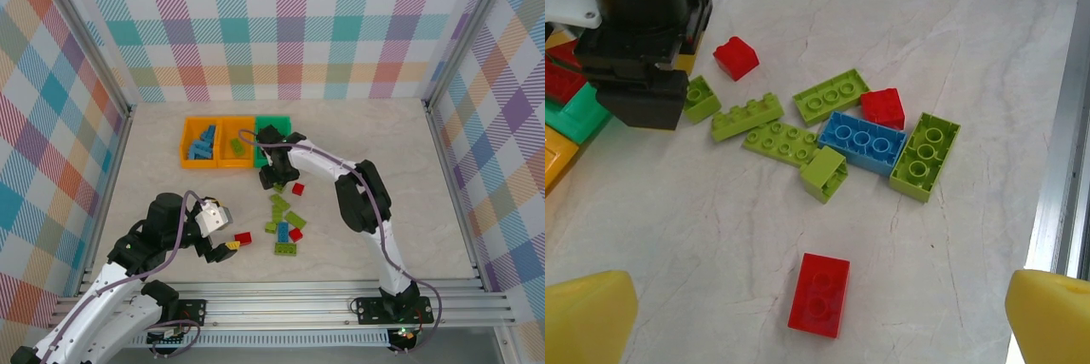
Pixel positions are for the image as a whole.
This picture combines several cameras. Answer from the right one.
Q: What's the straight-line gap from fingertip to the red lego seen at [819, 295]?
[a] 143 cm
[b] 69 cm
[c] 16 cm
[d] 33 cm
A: c
